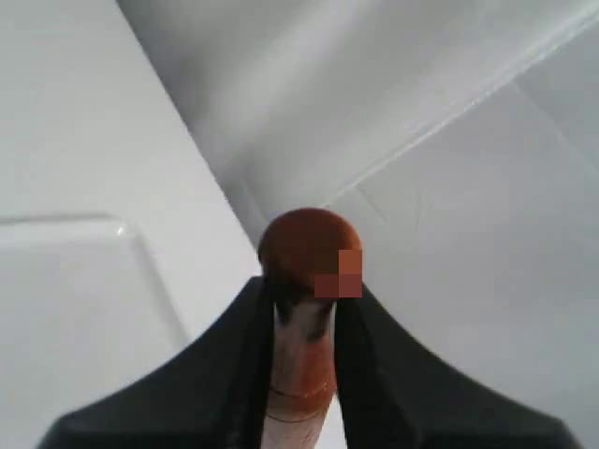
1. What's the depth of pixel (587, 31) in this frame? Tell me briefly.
In this image, the depth of pixel (587, 31) is roughly 516 mm.
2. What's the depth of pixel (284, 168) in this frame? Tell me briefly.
In this image, the depth of pixel (284, 168) is roughly 744 mm.
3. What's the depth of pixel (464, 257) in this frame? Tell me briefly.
In this image, the depth of pixel (464, 257) is roughly 638 mm.
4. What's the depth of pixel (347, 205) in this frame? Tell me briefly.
In this image, the depth of pixel (347, 205) is roughly 709 mm.
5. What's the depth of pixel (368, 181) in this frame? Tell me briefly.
In this image, the depth of pixel (368, 181) is roughly 686 mm.
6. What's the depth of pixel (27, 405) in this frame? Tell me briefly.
In this image, the depth of pixel (27, 405) is roughly 343 mm.
